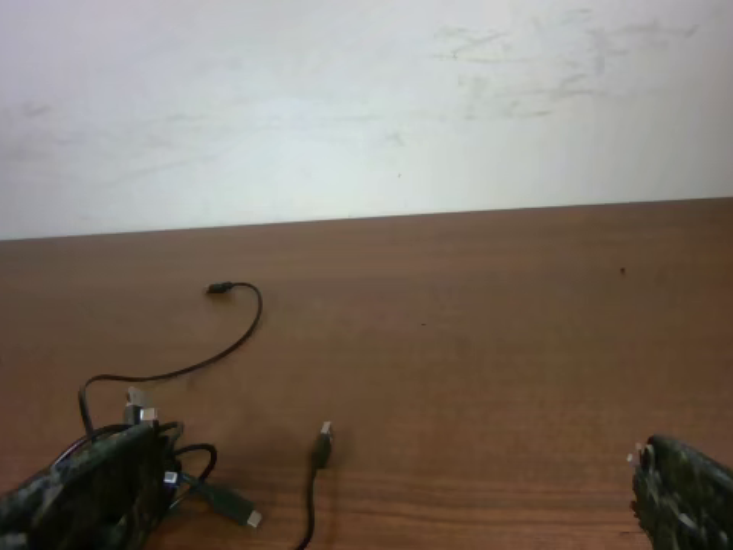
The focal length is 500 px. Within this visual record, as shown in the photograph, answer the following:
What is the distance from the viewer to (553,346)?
37.5cm

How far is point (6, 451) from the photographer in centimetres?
37.4

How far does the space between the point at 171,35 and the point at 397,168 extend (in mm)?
299

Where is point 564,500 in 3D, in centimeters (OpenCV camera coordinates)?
(11.0, 12.5, 26.5)

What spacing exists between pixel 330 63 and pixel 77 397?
16.38 inches

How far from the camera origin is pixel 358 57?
0.55 m

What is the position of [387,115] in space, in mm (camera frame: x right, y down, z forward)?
(25, -187, 579)

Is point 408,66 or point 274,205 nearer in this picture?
point 408,66

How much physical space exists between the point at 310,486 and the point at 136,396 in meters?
0.18

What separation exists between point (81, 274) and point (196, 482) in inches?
16.30

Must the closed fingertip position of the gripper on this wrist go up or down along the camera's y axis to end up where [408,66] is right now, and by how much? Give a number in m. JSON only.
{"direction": "up", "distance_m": 0.267}

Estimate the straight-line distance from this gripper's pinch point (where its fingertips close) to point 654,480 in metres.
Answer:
0.05

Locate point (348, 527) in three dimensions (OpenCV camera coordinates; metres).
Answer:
(-0.009, 0.139, 0.274)

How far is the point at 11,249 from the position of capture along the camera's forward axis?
2.407 feet

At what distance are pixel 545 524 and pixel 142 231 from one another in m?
0.65

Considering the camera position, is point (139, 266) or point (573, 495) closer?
point (573, 495)

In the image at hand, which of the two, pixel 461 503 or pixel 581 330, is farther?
pixel 581 330

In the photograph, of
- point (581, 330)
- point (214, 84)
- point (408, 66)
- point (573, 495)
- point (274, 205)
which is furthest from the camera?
point (274, 205)

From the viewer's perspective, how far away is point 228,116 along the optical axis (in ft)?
2.02

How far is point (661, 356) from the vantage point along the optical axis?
0.35 metres

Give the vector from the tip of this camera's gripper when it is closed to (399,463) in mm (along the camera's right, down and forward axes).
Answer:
(14, 82, 211)

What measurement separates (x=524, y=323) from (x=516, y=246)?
138 mm

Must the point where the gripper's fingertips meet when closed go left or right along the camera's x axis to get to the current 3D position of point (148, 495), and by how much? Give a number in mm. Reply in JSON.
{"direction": "left", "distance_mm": 47}

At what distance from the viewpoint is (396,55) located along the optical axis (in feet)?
1.79

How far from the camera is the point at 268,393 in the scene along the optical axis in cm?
38.4

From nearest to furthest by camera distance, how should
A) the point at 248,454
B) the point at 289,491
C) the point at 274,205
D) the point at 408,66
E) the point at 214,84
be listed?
the point at 289,491 < the point at 248,454 < the point at 408,66 < the point at 214,84 < the point at 274,205

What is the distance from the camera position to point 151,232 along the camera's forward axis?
710 millimetres
